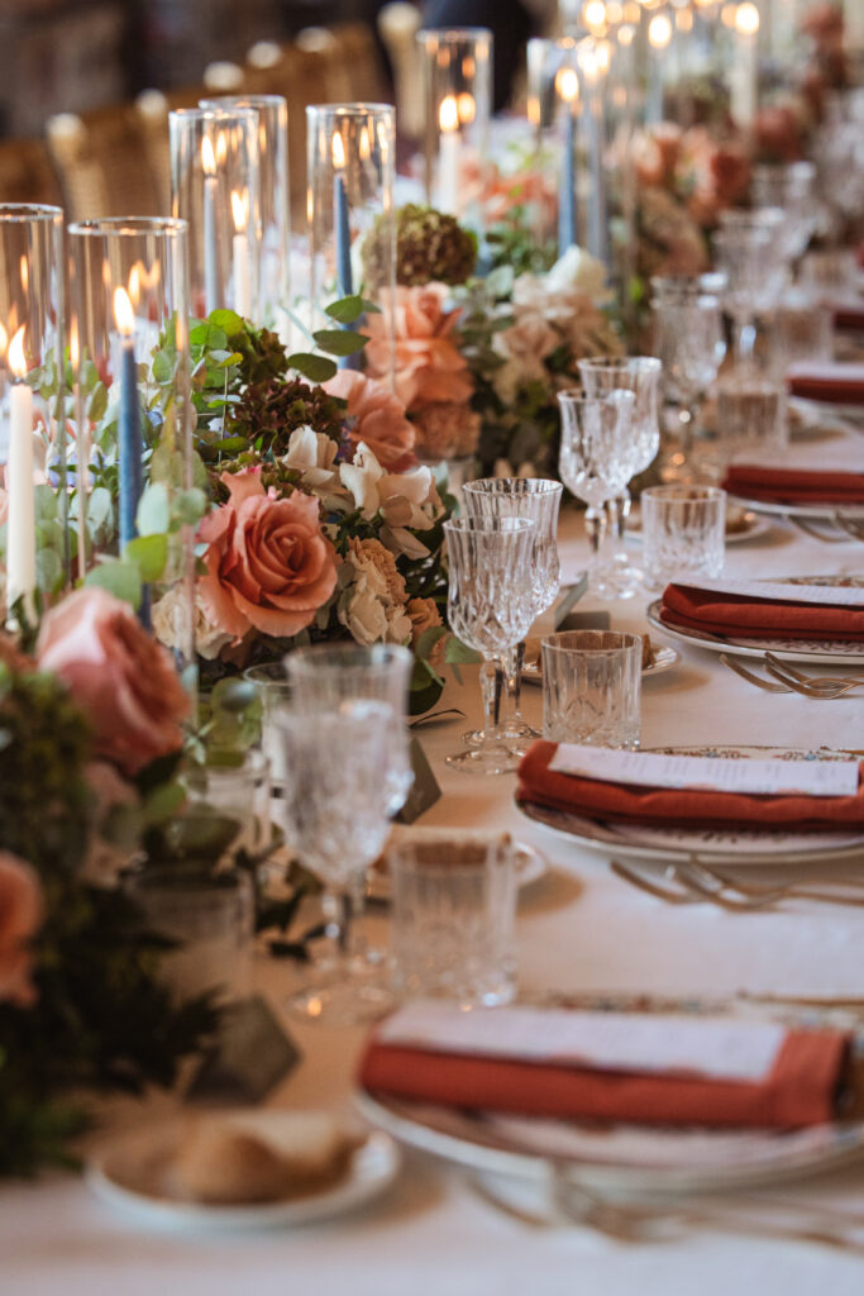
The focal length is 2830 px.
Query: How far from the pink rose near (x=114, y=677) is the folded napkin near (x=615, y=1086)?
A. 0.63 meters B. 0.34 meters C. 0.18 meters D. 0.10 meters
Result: B. 0.34 meters
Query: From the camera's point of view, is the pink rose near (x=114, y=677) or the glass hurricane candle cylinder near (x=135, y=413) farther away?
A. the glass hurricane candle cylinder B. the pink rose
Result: A. the glass hurricane candle cylinder
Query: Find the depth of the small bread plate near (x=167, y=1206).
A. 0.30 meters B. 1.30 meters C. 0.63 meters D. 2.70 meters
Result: B. 1.30 meters
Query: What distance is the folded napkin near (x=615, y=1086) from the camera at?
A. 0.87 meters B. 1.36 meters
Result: B. 1.36 meters
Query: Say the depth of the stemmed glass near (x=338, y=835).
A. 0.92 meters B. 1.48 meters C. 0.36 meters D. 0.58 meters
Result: B. 1.48 meters
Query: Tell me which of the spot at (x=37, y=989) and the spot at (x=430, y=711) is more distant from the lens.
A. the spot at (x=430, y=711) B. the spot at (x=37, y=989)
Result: A. the spot at (x=430, y=711)
